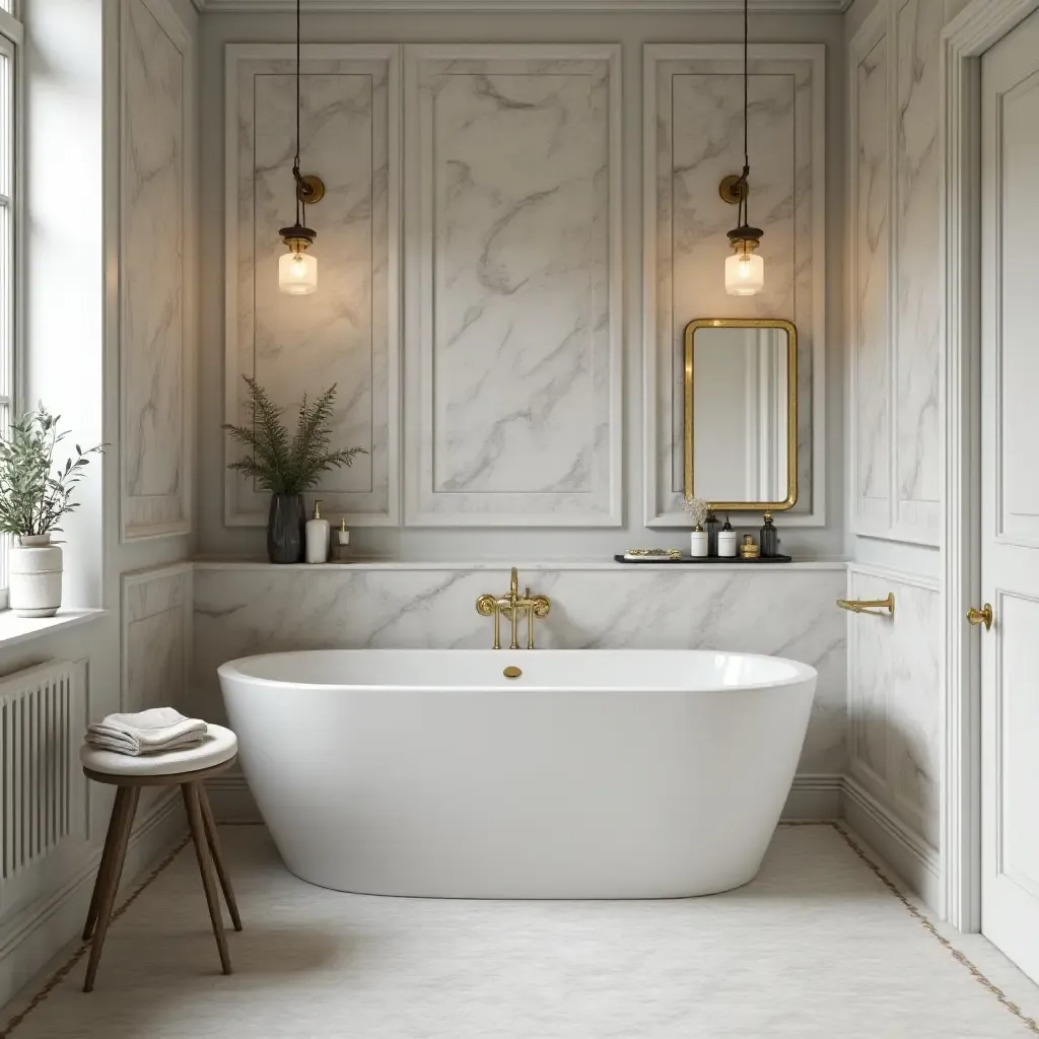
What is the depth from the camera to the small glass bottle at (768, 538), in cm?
388.9
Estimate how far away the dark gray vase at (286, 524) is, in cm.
379.1
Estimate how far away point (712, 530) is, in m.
3.92
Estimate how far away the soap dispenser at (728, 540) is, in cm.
383.6
